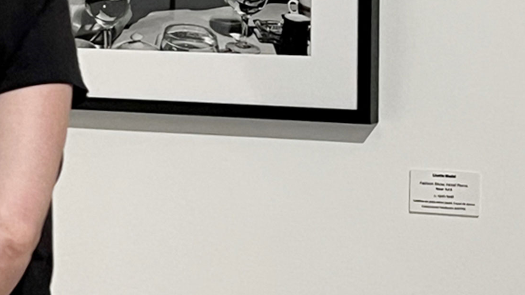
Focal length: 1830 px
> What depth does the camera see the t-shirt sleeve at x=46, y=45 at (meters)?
2.36 m
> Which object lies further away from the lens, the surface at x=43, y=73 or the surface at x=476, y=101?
The surface at x=476, y=101
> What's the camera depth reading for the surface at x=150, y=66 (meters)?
3.15 m
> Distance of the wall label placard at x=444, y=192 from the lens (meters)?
3.02 m
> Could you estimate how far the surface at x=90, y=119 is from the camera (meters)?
3.22 m
